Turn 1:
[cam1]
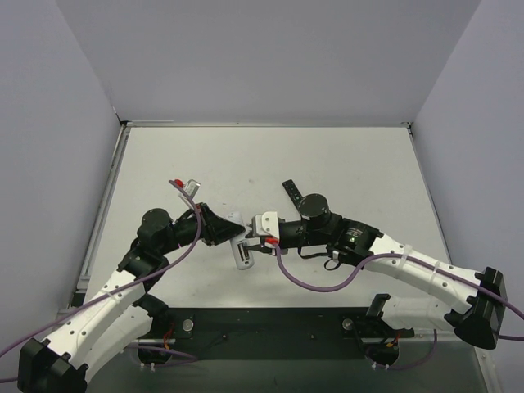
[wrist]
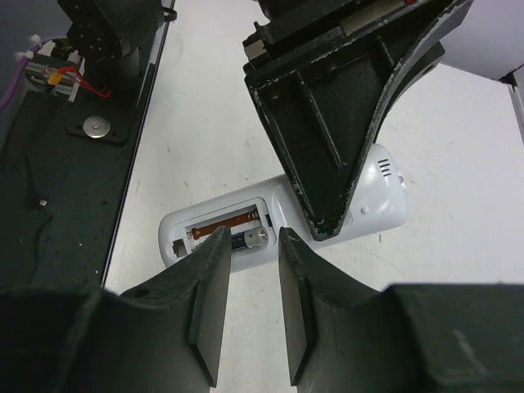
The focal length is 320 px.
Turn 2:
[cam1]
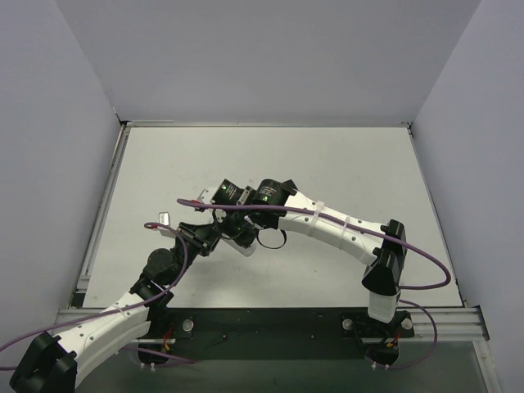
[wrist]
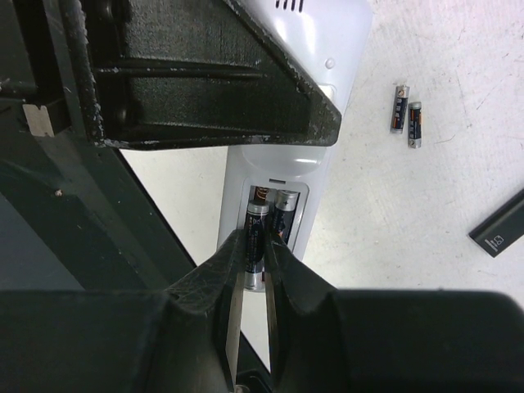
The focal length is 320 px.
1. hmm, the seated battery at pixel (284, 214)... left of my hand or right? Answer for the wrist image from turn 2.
Right.
